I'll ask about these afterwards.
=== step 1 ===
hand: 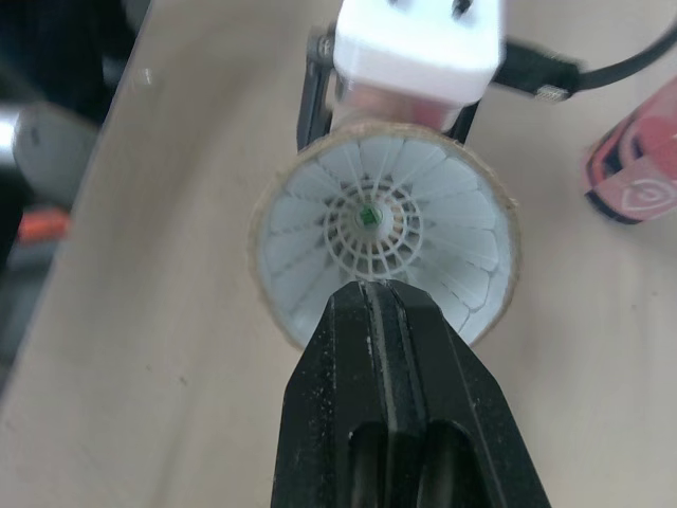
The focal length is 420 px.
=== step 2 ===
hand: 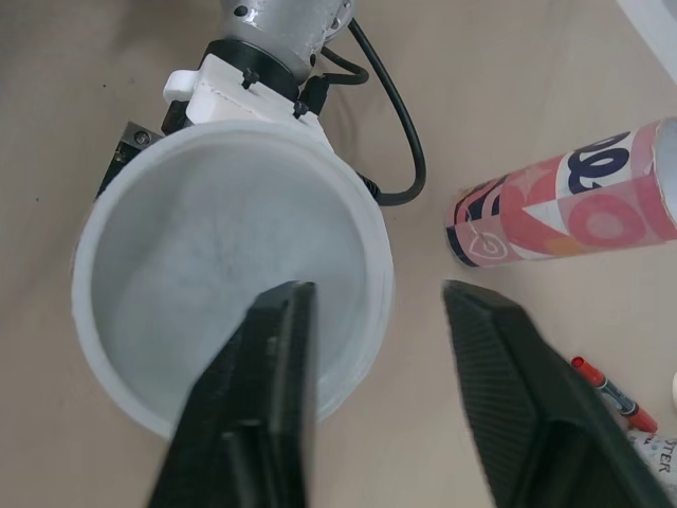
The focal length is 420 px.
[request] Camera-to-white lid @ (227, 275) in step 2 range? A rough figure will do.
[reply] Approx. 0.11 metres.
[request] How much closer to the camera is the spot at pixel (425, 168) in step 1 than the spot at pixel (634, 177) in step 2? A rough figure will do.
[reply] 0.09 metres.
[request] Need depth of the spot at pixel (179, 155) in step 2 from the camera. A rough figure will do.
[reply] Approx. 0.09 metres.
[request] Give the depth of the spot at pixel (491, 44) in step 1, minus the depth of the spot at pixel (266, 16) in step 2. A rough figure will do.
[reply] -0.06 metres.
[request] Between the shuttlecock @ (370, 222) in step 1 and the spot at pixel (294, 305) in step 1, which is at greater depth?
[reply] The shuttlecock @ (370, 222) in step 1.
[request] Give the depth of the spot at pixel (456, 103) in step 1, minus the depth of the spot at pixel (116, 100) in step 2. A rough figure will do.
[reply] -0.09 metres.
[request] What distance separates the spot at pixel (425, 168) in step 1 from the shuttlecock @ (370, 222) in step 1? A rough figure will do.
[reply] Approx. 0.04 metres.
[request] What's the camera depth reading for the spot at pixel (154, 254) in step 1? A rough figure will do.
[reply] Approx. 0.23 metres.
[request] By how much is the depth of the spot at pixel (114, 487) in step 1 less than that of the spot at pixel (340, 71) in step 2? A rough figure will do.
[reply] 0.09 metres.
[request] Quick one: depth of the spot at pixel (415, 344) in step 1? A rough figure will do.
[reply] Approx. 0.07 metres.
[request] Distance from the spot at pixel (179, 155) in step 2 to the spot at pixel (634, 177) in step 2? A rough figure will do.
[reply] Approx. 0.23 metres.
